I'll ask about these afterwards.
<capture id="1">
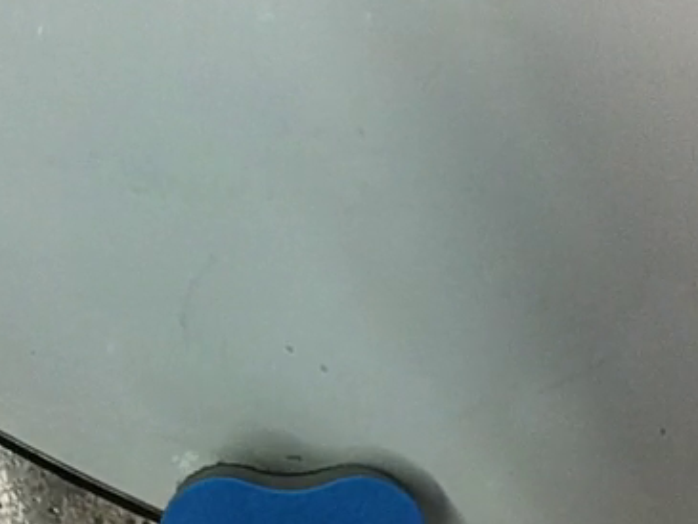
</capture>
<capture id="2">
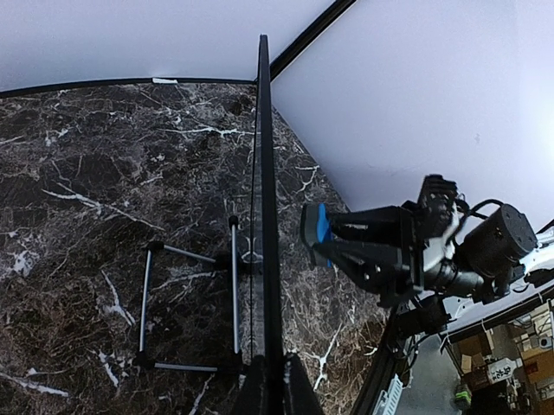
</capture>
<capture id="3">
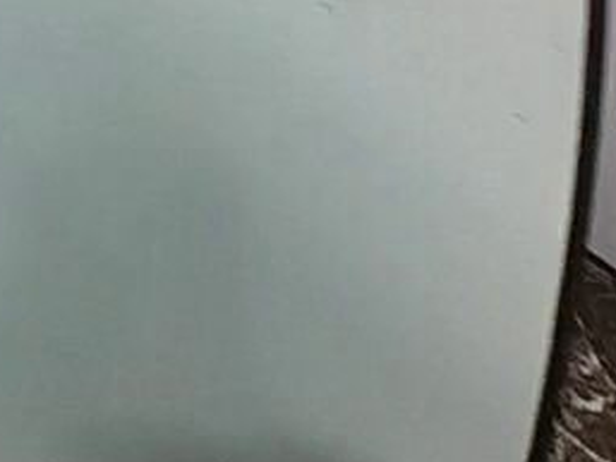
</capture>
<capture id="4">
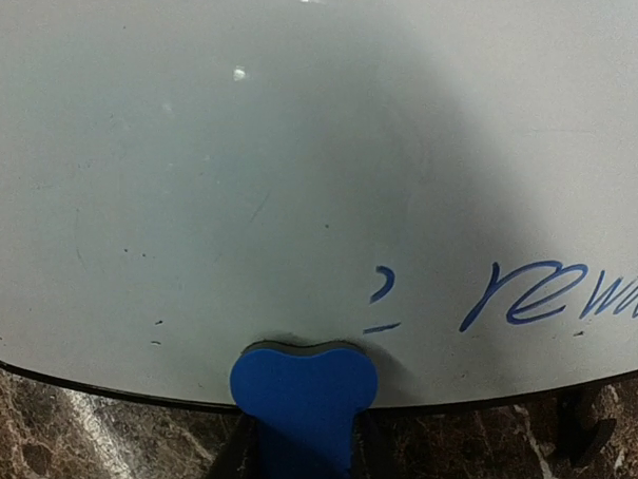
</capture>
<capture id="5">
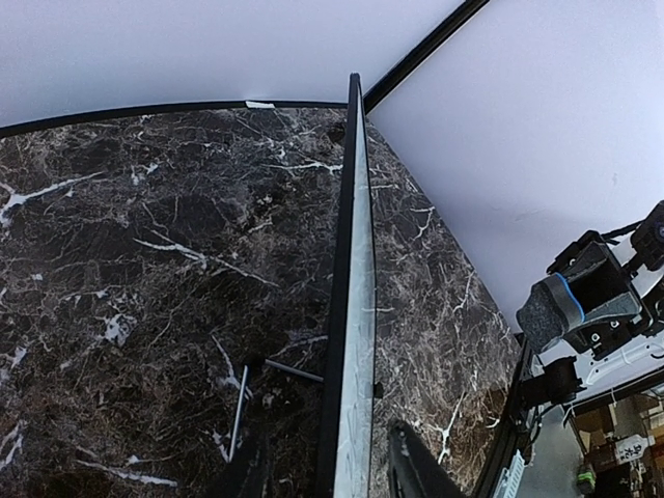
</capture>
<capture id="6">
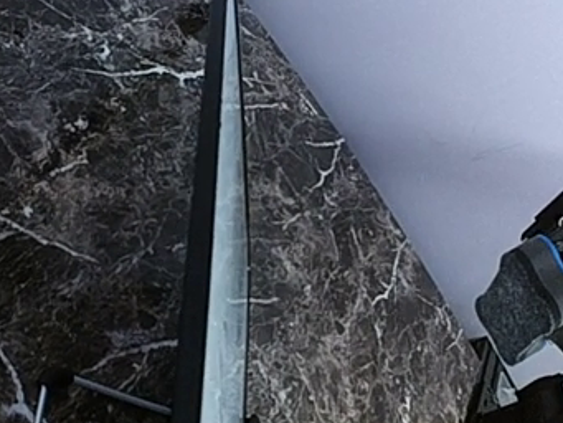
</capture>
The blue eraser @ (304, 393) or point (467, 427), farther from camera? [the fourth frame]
Of the pair the blue eraser @ (304, 393) and point (467, 427), the one farther out is point (467, 427).
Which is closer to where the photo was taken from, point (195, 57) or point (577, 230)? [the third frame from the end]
Out of point (195, 57) and point (577, 230), closest to the camera is point (195, 57).
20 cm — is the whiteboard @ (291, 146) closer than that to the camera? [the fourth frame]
yes
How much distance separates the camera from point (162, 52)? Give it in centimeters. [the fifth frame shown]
Measured from the camera, point (162, 52) is 36 cm away.
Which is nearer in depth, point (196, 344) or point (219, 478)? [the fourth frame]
Weighing point (196, 344) against point (219, 478) for camera distance, the nearer is point (219, 478).
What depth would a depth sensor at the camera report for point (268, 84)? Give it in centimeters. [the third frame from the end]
The range from the camera to point (268, 84) is 7 cm.
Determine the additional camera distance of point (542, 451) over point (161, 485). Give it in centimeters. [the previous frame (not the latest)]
The depth of point (542, 451) exceeds that of point (161, 485) by 38 cm.
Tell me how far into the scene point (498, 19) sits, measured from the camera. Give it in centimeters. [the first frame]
The estimated depth of point (498, 19) from the camera is 6 cm.
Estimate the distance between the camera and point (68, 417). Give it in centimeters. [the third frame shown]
The distance between the lens and point (68, 417) is 14 cm.
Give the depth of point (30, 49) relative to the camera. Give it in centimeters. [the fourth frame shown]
The scene depth at point (30, 49) is 6 cm.
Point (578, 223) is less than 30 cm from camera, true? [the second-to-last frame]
no
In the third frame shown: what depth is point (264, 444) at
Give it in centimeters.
The z-distance from the camera to point (264, 444) is 15 cm.
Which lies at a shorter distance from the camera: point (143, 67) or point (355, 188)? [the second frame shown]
Looking at point (143, 67) and point (355, 188), the camera sits closer to point (143, 67).
